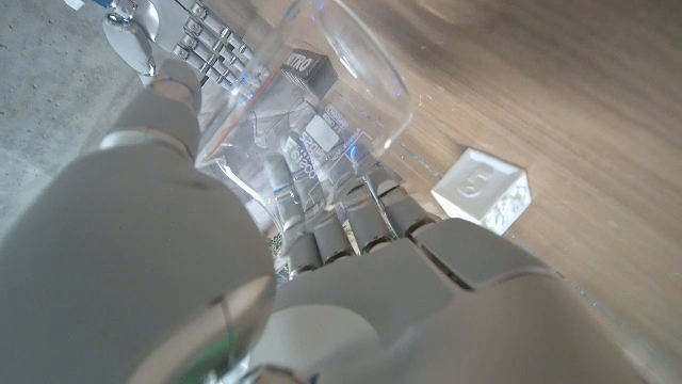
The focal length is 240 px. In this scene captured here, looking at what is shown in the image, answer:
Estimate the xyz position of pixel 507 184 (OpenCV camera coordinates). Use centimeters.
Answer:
(14.2, -1.0, 19.7)

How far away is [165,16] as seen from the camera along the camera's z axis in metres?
0.320

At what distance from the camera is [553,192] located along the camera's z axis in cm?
18.7

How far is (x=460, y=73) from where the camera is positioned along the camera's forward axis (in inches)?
6.27

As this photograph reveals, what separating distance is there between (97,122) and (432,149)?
993mm

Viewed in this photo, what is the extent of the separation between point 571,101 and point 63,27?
0.971 meters

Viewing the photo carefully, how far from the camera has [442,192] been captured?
0.226m

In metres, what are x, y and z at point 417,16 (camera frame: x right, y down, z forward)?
(0.051, -0.104, 0.149)

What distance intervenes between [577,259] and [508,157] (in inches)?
6.03

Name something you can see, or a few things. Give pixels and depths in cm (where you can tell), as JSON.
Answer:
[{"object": "white box", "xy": [482, 191], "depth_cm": 20.6}, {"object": "beaker", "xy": [309, 107]}]

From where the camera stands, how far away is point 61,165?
757mm

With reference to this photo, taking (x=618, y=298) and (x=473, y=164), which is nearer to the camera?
(x=473, y=164)

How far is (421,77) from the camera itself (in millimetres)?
198

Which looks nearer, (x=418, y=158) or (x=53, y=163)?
(x=418, y=158)

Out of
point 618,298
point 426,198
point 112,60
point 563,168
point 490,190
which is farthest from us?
point 112,60

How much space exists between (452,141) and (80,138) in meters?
1.052

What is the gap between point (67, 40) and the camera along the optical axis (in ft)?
1.974

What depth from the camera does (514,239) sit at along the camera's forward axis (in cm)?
34.8
